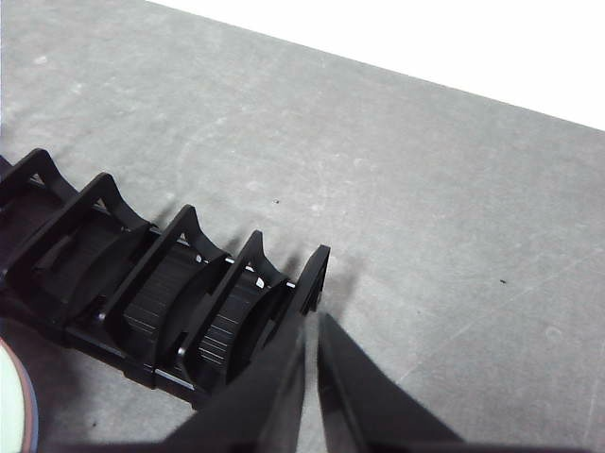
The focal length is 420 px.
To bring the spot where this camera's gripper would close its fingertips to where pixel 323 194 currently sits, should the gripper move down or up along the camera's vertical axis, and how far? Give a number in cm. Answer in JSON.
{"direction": "up", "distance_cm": 6.1}

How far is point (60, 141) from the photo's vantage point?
1.499 ft

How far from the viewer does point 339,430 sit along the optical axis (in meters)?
0.086

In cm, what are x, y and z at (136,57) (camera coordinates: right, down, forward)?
(-22.8, -22.2, 56.4)

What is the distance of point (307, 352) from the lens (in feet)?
1.101

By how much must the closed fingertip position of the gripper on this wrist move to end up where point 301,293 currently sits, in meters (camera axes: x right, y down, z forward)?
(-0.007, 0.016, 0.157)

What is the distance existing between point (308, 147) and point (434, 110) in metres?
0.182

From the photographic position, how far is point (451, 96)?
22.44 inches

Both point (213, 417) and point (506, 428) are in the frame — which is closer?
point (213, 417)

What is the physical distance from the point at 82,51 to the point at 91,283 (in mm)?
385

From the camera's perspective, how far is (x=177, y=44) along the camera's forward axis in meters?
0.591

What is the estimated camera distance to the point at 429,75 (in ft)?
1.911

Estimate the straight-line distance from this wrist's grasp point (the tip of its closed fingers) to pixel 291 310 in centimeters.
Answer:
15.3

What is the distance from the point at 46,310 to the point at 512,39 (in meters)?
0.554

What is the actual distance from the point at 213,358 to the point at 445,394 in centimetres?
17.6

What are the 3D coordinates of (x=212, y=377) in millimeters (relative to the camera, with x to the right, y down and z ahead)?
(-66, 103, 288)

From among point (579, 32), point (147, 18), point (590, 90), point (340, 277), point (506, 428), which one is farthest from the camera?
point (147, 18)

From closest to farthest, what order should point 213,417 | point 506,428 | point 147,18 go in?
1. point 213,417
2. point 506,428
3. point 147,18

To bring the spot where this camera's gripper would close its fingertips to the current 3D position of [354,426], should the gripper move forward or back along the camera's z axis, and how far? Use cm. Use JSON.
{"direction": "back", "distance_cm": 5.3}

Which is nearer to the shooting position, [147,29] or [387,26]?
[387,26]

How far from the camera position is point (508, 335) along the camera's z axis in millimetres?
359

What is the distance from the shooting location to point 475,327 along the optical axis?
0.360 meters

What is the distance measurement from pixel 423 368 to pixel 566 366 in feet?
0.390

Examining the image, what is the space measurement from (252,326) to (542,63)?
0.465 meters

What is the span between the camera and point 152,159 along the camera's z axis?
451mm

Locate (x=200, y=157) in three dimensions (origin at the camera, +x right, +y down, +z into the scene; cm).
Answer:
(-11.8, -7.4, 46.0)

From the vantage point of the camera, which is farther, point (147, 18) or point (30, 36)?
point (147, 18)
